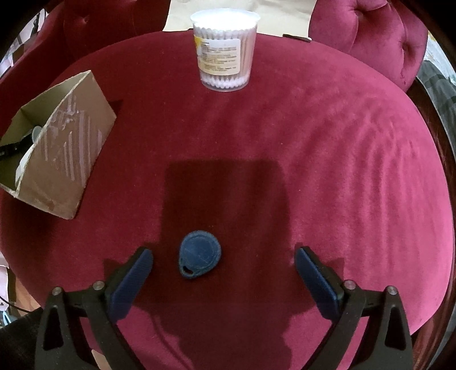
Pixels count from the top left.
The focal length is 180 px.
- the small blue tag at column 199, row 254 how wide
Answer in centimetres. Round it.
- Approximately 3 centimetres
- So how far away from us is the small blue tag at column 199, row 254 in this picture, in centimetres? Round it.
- Approximately 11 centimetres
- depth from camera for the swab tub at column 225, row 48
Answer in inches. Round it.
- Approximately 4 inches
